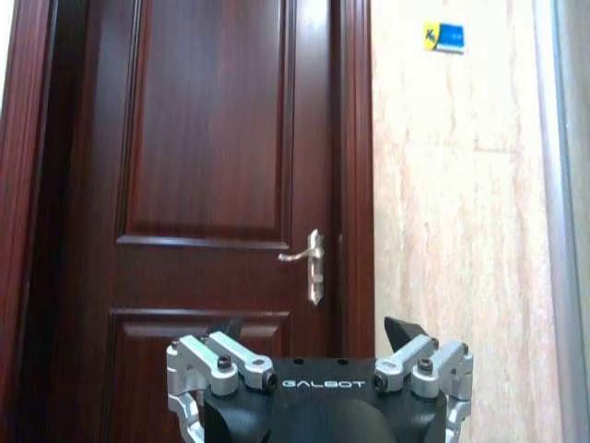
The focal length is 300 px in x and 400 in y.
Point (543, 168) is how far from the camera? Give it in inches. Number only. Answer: 32.4
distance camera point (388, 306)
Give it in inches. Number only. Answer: 28.2
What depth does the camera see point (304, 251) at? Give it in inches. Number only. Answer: 31.3
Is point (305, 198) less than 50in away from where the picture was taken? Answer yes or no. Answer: Yes.
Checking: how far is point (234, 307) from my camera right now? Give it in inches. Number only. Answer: 29.8
